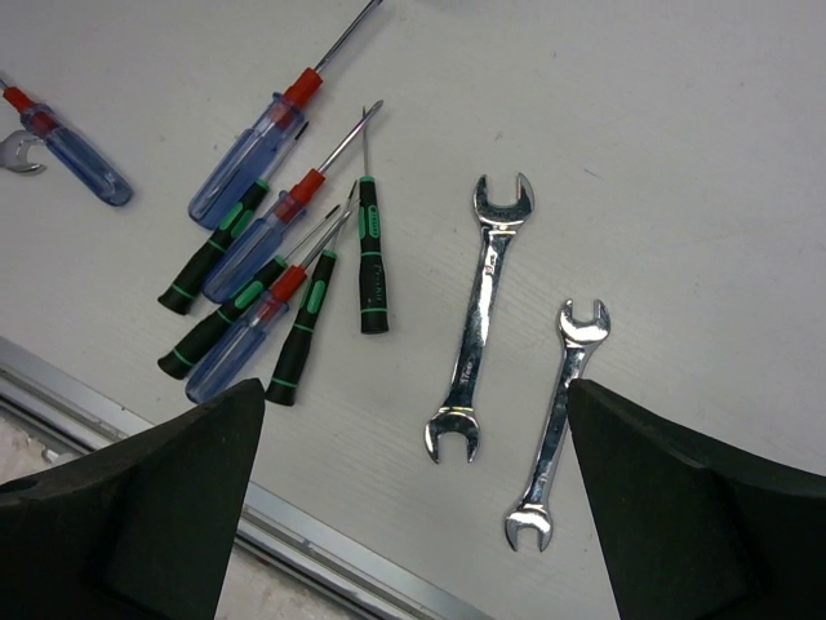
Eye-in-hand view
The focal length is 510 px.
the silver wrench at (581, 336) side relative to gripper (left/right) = right
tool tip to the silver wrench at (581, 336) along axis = 11.4 centimetres
